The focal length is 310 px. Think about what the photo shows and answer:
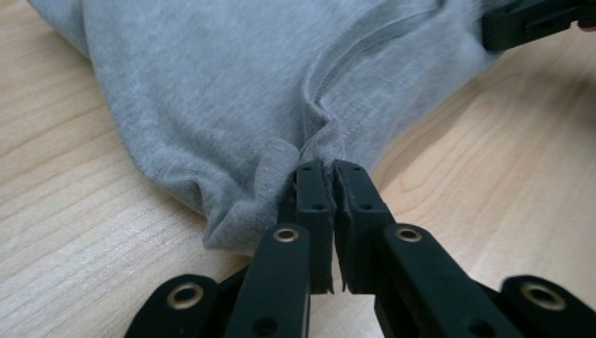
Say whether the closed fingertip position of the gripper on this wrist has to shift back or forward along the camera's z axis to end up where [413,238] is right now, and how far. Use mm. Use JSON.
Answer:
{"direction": "back", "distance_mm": 44}

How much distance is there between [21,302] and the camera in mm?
102

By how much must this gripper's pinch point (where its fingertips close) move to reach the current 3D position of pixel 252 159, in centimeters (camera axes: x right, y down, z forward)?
(-2.7, -1.0, 0.3)

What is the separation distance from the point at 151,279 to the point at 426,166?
14.0 centimetres

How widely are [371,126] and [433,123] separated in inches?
2.83

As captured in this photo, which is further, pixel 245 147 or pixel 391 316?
pixel 245 147

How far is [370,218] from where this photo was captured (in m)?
0.076

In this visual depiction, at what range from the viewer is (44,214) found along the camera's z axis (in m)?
0.116

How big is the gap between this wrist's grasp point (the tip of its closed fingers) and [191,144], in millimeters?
54

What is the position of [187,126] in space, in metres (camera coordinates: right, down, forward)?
(-0.043, -0.017, 0.120)

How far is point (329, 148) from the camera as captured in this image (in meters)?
0.111

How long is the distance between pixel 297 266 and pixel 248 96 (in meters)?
0.101

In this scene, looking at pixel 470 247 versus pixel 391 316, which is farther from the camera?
pixel 470 247

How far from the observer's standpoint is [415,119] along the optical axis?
165 millimetres

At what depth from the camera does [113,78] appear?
0.396ft

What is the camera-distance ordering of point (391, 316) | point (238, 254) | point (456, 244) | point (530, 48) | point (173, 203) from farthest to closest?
point (530, 48) > point (456, 244) > point (173, 203) > point (238, 254) > point (391, 316)

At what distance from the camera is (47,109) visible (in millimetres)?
138

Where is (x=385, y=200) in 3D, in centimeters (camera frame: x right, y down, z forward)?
(4.3, 1.6, 14.7)

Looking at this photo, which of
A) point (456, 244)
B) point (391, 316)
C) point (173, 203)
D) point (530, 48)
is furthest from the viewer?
point (530, 48)

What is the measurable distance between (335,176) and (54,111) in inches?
5.23

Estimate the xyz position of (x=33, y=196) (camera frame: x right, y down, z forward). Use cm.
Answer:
(-10.4, 1.1, 11.9)

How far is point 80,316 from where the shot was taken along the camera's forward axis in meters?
0.103

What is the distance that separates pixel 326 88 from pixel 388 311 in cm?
10.2

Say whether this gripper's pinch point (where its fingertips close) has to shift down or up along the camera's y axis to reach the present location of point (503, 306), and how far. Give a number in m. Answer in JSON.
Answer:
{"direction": "down", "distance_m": 0.019}

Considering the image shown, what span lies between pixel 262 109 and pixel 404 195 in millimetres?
81

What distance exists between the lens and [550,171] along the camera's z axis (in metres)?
0.180

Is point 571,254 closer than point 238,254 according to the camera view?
No
